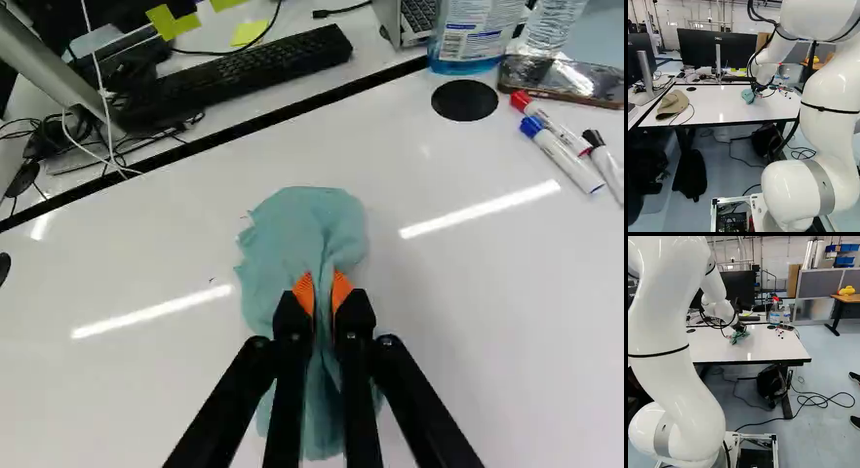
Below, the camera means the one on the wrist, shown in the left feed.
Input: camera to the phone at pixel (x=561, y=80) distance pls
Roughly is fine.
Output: ~0.31 m
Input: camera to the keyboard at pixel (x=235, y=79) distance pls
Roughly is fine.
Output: ~0.41 m
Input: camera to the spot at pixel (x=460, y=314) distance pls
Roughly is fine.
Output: ~0.23 m
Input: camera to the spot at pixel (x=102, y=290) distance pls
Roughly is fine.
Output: ~0.32 m
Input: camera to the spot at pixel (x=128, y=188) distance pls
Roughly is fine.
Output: ~0.40 m
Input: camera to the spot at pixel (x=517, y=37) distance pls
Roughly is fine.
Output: ~0.37 m
